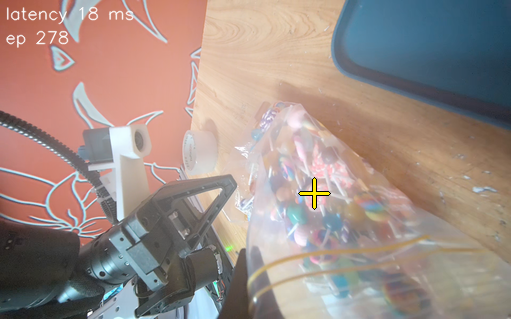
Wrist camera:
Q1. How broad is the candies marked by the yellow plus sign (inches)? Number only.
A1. 0.7

